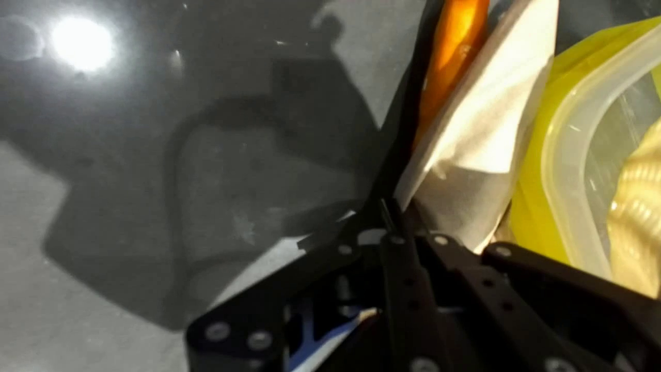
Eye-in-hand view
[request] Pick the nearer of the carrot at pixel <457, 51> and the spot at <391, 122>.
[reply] The carrot at pixel <457, 51>.
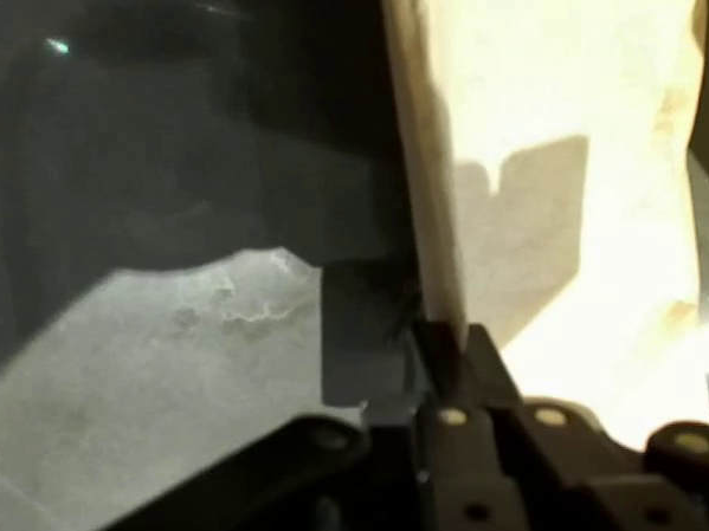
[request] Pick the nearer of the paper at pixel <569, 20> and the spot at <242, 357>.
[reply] The paper at pixel <569, 20>.
